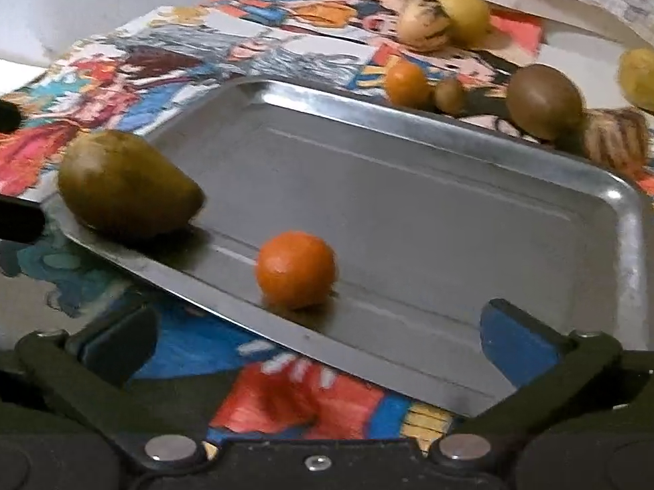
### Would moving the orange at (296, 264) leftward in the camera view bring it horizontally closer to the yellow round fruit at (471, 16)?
no

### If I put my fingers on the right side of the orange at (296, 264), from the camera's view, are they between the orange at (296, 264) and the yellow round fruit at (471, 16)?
yes

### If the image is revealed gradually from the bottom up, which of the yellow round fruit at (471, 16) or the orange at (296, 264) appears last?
the yellow round fruit

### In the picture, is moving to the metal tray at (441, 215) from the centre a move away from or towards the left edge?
away from

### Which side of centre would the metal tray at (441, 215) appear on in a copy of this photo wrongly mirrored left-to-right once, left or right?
left

